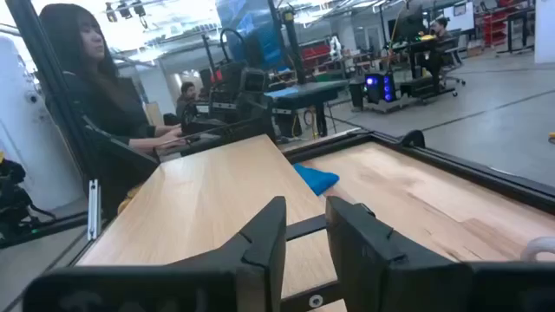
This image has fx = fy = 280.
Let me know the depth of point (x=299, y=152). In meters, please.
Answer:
0.83 meters
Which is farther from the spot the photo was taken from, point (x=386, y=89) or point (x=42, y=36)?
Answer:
point (x=386, y=89)
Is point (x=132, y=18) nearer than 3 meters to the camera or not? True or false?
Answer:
false
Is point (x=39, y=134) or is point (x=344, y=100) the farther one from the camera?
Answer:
point (x=344, y=100)
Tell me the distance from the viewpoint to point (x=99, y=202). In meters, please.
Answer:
0.68 meters
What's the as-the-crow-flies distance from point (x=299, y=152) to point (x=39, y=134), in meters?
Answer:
3.95 meters
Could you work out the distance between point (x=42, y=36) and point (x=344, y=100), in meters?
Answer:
5.31 meters
